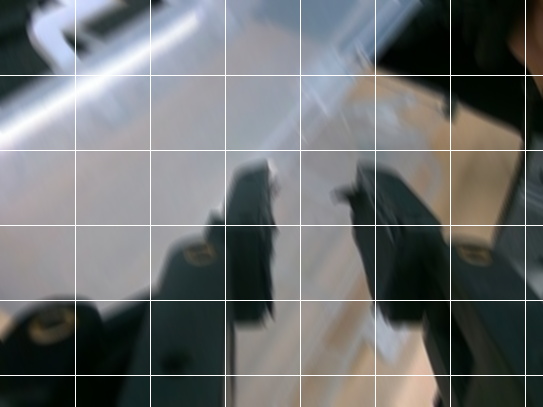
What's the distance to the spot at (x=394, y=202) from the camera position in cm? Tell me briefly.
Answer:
Roughly 8.9 cm from the viewpoint.
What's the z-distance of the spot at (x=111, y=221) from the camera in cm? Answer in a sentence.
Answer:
That's 22.3 cm.
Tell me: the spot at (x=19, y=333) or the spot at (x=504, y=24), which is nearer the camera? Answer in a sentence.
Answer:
It's the spot at (x=19, y=333).
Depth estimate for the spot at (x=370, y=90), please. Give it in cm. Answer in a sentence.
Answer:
Its depth is about 53.3 cm.
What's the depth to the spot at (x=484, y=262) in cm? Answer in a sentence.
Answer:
It's 7.1 cm away.
